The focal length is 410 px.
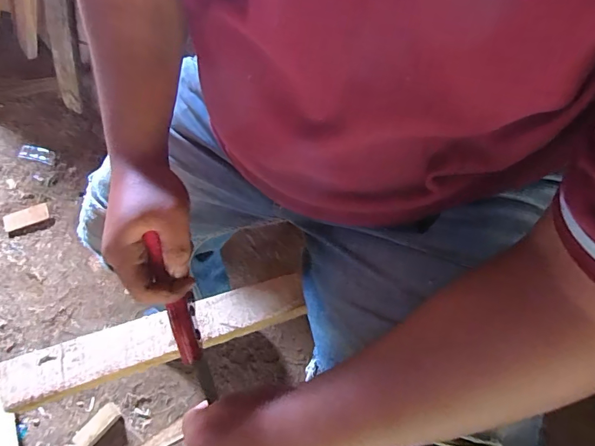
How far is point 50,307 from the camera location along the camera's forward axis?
111.1 cm

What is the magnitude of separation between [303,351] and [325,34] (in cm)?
86.9

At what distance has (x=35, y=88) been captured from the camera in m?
1.300

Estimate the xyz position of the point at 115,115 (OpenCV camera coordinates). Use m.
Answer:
(-0.158, -0.093, 0.358)

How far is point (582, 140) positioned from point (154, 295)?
1.026ft

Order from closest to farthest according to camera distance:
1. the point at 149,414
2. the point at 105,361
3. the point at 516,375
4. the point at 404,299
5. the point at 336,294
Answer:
the point at 516,375, the point at 404,299, the point at 336,294, the point at 105,361, the point at 149,414

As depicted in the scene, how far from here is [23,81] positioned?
1.295 m

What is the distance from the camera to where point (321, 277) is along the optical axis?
420 mm

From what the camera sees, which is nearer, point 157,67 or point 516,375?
point 516,375

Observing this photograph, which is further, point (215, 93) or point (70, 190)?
point (70, 190)

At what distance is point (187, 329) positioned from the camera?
1.259 feet

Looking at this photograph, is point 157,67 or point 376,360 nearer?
point 376,360

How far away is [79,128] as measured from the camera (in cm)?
125.4

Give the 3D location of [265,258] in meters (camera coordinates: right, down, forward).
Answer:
(-0.081, 0.091, 1.082)

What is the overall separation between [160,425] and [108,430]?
0.403 feet

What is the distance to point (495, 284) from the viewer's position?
0.239 m

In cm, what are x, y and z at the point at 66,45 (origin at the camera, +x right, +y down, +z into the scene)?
(-58.3, -45.0, 103.5)

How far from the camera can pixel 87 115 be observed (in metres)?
1.267

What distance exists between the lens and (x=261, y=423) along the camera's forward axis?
320mm

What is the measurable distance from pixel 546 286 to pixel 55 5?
1190 mm

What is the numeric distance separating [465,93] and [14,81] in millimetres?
1510

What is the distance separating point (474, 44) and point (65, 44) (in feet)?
3.720

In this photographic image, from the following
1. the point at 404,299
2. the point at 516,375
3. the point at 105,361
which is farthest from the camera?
the point at 105,361
